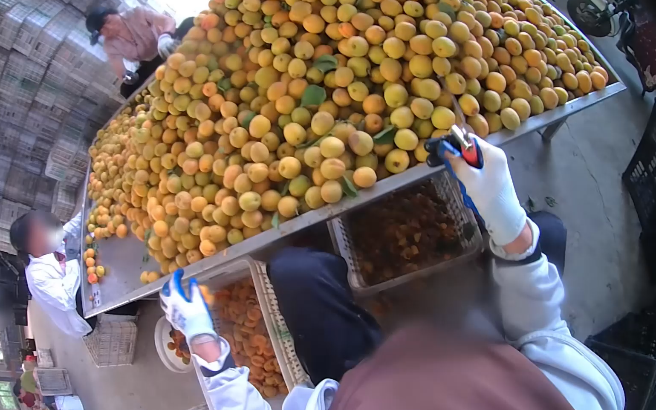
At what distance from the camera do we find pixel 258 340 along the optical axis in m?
0.79

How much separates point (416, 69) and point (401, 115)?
10.2 centimetres

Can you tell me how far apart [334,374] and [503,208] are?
39.3 cm

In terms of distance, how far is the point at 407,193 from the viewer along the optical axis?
32.80 inches

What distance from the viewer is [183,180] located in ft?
1.92

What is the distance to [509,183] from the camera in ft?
0.83

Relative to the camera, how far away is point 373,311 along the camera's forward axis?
2.692 feet

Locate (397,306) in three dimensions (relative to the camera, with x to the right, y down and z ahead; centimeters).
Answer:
(24.6, 35.0, 84.1)

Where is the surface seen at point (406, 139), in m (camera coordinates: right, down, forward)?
(0.144, -0.119, 0.452)

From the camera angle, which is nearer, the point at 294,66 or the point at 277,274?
the point at 277,274

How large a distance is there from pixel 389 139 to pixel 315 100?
170 millimetres

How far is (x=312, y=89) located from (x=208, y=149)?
11.72 inches

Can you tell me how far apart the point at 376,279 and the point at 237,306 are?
0.51 m

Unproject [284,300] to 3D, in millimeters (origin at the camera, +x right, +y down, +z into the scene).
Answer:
(-75, 167, 433)

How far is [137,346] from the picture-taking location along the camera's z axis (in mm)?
1103

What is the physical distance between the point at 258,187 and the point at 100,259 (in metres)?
0.94

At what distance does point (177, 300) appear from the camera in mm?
402

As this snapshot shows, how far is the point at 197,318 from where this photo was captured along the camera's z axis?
394mm

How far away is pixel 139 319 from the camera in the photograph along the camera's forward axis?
1.12m
